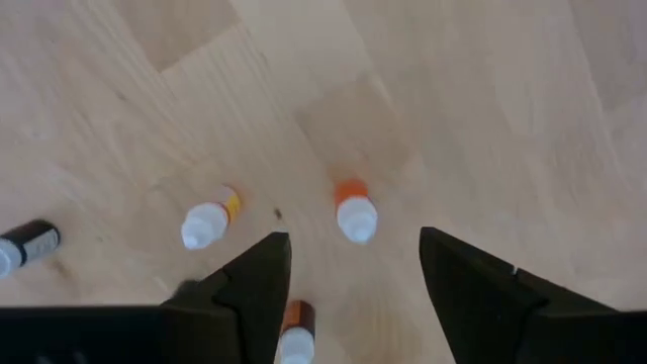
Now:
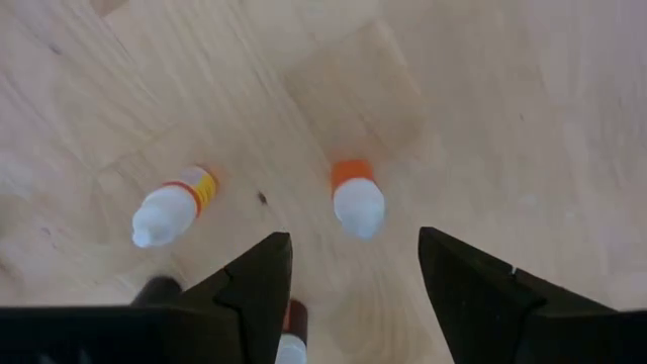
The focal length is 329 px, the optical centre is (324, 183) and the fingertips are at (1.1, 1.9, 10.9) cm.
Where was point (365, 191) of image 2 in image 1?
[362, 207]
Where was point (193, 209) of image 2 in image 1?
[225, 221]
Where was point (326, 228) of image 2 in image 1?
[330, 238]
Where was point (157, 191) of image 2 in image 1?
[197, 207]
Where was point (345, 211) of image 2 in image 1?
[346, 224]
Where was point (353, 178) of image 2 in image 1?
[352, 196]
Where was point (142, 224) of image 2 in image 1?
[189, 234]
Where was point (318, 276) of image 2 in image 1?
[324, 279]
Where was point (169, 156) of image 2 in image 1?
[203, 178]
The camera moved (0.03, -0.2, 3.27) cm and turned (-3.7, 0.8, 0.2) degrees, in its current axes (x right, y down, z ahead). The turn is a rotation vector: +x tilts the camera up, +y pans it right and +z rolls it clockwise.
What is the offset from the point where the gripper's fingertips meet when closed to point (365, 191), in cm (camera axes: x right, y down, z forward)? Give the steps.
In image 1: (362, 207)
Lens distortion: small
With the camera's turn undone = (362, 207) rotated by (3.7, -0.8, -0.2) degrees = (357, 186)
Parallax in x = 357 - 365 = -8 px, too small to triangulate
Depth ≈ 11.7 cm
Right of the camera = (x - centre x) · depth / focal length = (365 - 324) · 11.7 / 329 = 1.5 cm
Down from the camera = (y - centre y) · depth / focal length = (191 - 183) · 11.7 / 329 = 0.3 cm
From the fingertips = (right, down, depth) - fingertips = (1.5, 0.3, 11.7) - (1.1, 1.9, 10.9) = (0.4, -1.6, 0.8) cm
Between the fingers? maybe
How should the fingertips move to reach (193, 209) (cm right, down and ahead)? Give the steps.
In image 1: (225, 221)
Lens distortion: small
With the camera's turn undone = (225, 221) rotated by (3.7, -0.8, -0.2) degrees = (221, 200)
Parallax in x = 221 - 193 = 28 px
Pixels from centre = 221 - 324 = -103 px
Depth = (focal length · move right - pixels from centre · move ahead) / parallax = (329 · 0.03 - (-103) · 3.27) / 28 = (9.87 - (-336.81)) / 28 = 346.68 / 28 = 12.4 cm
Right of the camera = (x - centre x) · depth / focal length = (193 - 324) · 12.4 / 329 = -4.9 cm
Down from the camera = (y - centre y) · depth / focal length = (209 - 183) · 12.4 / 329 = 1.0 cm
From the fingertips = (right, down, depth) - fingertips = (-4.9, 1.0, 12.4) - (1.1, 1.9, 10.9) = (-6.0, -0.9, 1.5) cm
Between the fingers? no
